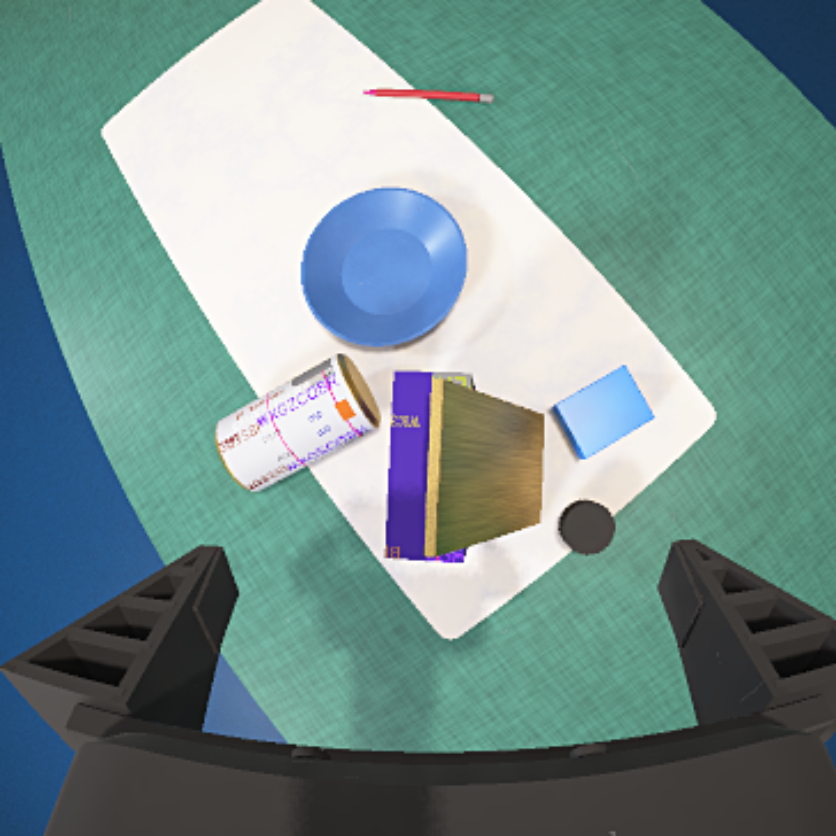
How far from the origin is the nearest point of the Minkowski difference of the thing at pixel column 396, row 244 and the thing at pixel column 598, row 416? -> 11.1 centimeters
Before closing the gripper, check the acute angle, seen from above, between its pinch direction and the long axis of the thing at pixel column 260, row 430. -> 27°
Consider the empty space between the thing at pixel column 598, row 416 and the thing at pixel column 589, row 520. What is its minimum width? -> 3.2 centimeters
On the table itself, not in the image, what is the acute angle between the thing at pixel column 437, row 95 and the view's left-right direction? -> 9°
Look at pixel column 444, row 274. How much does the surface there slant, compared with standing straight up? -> 57°
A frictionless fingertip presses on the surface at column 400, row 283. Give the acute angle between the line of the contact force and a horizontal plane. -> 90°
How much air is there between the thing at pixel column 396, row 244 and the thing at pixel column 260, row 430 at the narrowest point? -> 1.3 centimeters
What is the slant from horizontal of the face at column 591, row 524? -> 0°
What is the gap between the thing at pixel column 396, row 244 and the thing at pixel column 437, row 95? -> 11.7 centimeters
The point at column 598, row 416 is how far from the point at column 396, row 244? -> 22.6 centimeters
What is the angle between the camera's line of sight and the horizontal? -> 81°
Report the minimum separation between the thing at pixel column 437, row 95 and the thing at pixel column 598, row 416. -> 28.2 centimeters
